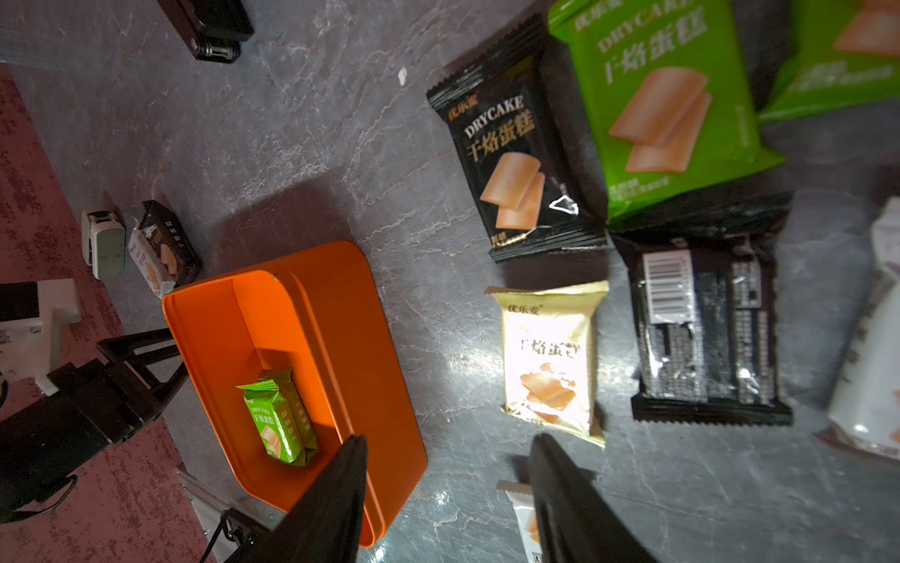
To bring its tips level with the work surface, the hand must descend 9.2 centimetres.
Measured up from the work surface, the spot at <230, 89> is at 0.0 centimetres.
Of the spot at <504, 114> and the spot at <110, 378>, the spot at <110, 378> is higher.
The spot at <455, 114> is 1.7 centimetres above the work surface.
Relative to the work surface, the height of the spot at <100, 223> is 2.0 centimetres.
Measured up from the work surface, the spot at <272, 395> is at 2.8 centimetres.
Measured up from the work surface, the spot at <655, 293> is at 1.6 centimetres.
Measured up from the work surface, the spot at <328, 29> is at 0.0 centimetres.
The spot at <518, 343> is 1.5 centimetres above the work surface.
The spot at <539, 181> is 1.5 centimetres above the work surface.
